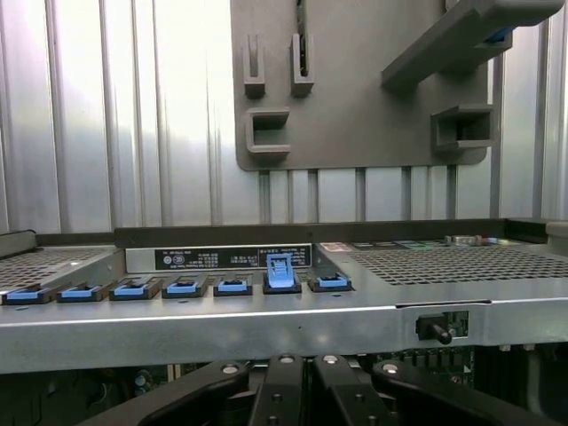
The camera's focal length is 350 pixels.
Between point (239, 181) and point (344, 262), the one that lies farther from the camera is point (239, 181).
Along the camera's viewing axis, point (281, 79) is 10.9 in out.
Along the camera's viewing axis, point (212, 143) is 11.1 in out.
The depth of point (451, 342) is 5.0 in.
